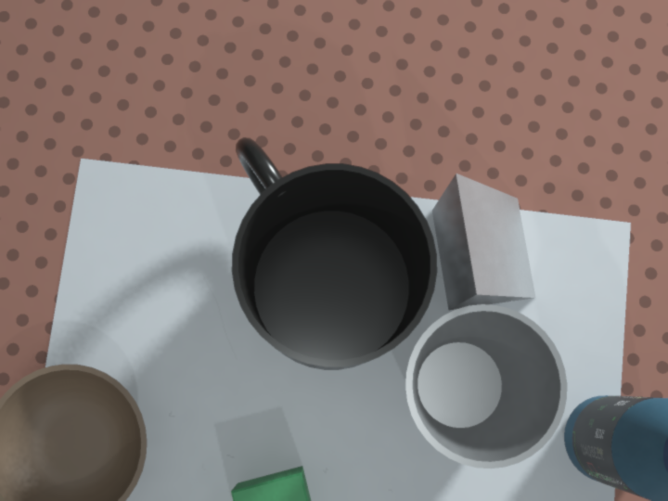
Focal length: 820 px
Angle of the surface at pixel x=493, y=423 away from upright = 9 degrees
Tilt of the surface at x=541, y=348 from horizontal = 81 degrees
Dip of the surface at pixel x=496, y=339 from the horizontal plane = 81 degrees
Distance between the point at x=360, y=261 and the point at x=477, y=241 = 86 mm
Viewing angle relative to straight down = 9 degrees
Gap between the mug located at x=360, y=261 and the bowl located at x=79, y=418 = 73 mm
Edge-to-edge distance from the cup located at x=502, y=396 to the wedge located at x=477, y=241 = 4 mm
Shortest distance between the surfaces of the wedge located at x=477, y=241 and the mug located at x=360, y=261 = 17 mm
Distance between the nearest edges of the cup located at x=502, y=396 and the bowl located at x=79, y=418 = 136 mm
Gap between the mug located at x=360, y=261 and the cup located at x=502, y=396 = 5 mm
